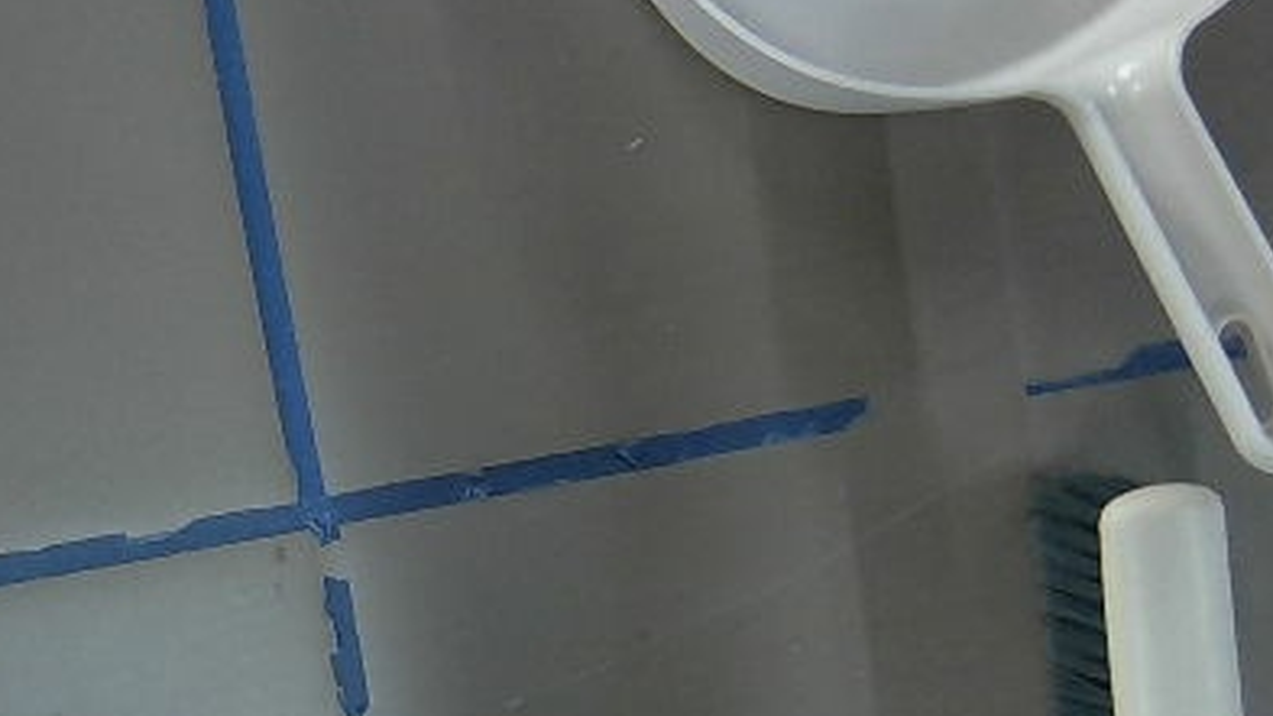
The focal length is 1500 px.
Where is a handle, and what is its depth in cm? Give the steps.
Location: (1226, 296)
Edge pixels: (1159, 294), (1266, 240)
Span in pixels = √((1266 - 1159)² + (294 - 240)²) = 120 px
Real span ≈ 3.3 cm
Depth = focal length × real span / span in pixels = 1500 × 3.3 / 120 = 41.2 cm
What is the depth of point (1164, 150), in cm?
42.5
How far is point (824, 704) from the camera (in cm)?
50.1
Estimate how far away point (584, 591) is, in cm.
49.7
